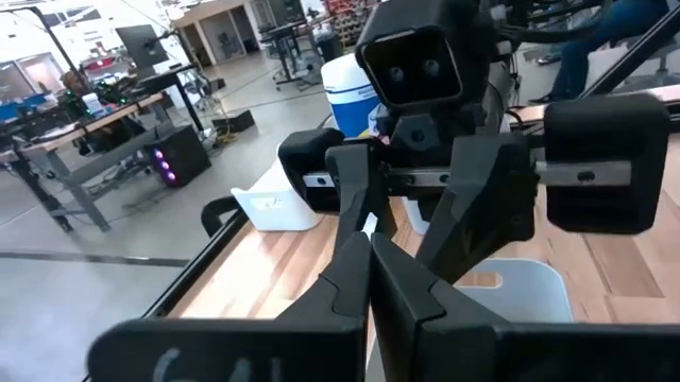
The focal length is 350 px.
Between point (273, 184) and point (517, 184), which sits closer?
point (517, 184)

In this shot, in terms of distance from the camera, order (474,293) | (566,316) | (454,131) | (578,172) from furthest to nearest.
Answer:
(474,293), (566,316), (454,131), (578,172)

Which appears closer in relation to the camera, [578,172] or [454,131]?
[578,172]

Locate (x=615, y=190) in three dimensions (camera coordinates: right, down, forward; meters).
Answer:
(0.120, -0.002, 0.149)

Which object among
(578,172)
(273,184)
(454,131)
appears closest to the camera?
(578,172)

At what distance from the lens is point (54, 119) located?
3.211m

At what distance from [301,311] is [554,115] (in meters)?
0.135

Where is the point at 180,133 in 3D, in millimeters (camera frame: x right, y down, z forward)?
(-1670, -630, 3532)

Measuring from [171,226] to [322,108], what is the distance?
256.7 cm

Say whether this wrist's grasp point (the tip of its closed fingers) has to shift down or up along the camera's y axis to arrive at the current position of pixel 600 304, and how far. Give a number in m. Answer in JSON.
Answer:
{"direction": "down", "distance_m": 0.079}

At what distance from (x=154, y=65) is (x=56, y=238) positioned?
6.902 ft

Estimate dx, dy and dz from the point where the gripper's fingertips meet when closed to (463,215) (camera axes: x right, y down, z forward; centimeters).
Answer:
(3.8, -1.0, 2.8)

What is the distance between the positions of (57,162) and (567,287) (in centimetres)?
374.7

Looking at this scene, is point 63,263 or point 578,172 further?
point 63,263

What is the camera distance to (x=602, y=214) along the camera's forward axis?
0.157 meters

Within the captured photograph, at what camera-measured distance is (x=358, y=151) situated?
7.08 inches

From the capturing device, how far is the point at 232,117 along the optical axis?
4.569 m

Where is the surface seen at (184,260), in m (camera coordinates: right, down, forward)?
(-1.043, 0.439, 2.267)

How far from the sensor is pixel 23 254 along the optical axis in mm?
3145

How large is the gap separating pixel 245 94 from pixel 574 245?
5762 millimetres

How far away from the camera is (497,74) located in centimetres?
22.8

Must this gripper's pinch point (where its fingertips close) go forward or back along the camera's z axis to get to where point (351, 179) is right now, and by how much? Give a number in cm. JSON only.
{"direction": "forward", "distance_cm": 6.9}

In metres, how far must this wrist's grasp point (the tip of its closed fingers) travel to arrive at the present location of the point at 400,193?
0.097

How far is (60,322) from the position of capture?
207.0 centimetres

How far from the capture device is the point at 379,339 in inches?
3.55

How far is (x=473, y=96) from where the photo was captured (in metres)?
0.181

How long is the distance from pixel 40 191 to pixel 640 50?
4.313m
